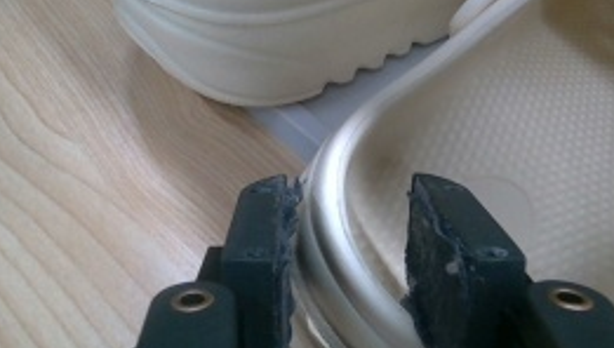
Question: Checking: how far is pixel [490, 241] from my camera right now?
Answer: 78 millimetres

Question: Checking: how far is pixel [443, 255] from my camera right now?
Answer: 84 millimetres

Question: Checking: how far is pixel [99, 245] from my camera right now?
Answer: 155 millimetres

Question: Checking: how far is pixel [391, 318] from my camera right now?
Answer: 93 millimetres

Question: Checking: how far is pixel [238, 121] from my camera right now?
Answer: 191 millimetres

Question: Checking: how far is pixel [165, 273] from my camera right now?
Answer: 153 millimetres

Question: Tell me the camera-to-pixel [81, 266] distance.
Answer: 151 millimetres

